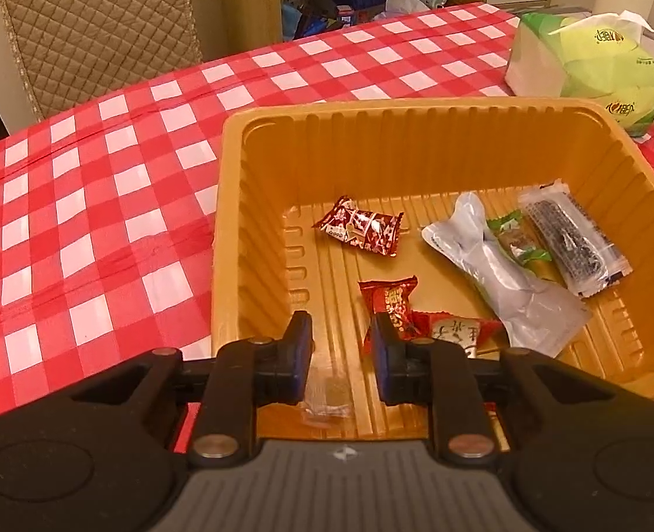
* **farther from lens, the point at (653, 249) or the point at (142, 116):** point at (142, 116)
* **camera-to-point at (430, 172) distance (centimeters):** 28.6
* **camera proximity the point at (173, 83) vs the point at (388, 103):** point at (388, 103)
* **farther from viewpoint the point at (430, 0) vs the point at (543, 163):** point at (430, 0)
